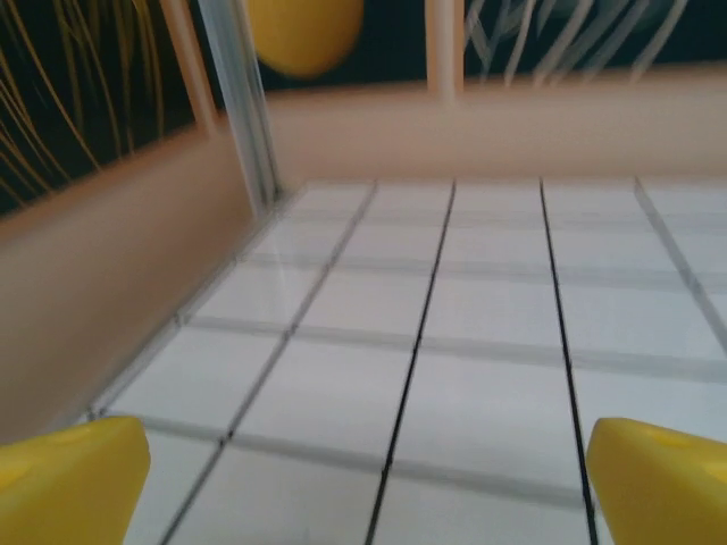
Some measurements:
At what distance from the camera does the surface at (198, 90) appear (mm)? 524mm
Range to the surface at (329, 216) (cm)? 53.7cm
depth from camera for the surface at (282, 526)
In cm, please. 22.6cm
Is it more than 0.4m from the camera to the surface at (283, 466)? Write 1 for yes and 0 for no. 0
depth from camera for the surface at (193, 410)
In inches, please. 11.8in
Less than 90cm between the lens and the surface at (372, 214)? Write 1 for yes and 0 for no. 1
